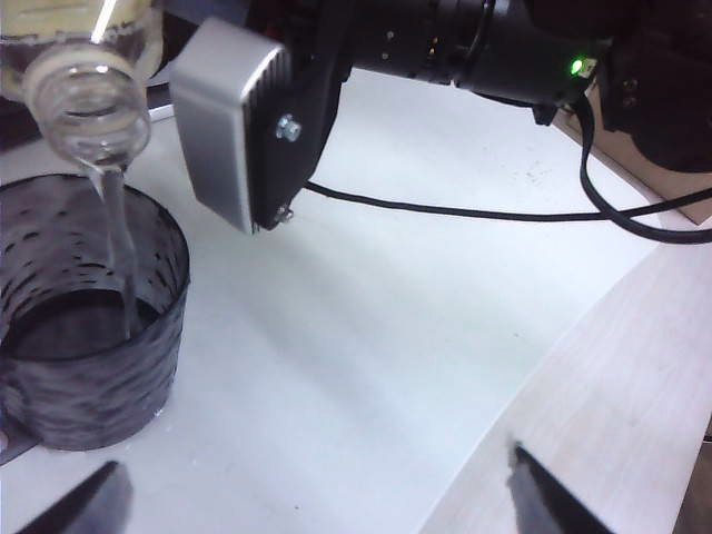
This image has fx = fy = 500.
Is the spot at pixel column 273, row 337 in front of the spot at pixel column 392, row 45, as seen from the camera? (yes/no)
no

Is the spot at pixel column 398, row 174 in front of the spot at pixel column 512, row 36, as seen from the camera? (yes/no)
no

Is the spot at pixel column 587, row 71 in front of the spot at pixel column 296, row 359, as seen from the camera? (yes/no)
yes

